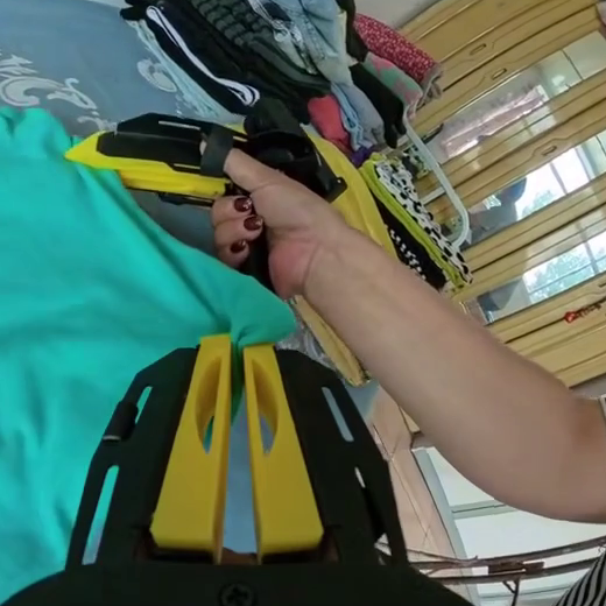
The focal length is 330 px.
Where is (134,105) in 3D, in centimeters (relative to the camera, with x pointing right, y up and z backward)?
(-26.2, 34.4, -45.1)

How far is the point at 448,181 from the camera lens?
55.44 inches

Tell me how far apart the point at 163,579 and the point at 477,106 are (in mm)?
2000

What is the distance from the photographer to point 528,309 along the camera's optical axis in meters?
1.640

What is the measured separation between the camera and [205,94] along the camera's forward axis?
1.933 ft

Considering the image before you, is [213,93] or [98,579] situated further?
[213,93]

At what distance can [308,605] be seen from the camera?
0.131ft

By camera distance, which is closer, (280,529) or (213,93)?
(280,529)

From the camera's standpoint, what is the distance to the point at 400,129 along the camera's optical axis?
4.163 ft

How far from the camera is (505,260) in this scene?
1632mm

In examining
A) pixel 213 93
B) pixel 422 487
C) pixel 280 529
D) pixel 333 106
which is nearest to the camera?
pixel 280 529

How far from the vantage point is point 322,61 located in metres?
0.638

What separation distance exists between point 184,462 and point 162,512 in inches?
0.57

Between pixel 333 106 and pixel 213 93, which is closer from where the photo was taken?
pixel 213 93

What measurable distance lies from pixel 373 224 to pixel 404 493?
6.208 feet

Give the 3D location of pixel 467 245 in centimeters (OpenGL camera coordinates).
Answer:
(91.1, 33.1, -170.9)

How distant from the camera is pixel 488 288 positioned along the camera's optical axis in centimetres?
170.2

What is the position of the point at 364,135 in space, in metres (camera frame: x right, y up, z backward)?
(0.243, 0.620, -1.149)

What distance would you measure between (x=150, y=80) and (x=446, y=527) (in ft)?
10.071

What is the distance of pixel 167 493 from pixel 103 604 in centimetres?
2.9

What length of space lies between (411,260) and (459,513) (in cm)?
233.5

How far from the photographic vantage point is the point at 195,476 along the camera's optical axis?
66mm

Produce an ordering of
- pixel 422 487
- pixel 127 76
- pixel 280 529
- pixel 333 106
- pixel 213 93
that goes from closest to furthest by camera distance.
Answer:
pixel 280 529, pixel 127 76, pixel 213 93, pixel 333 106, pixel 422 487
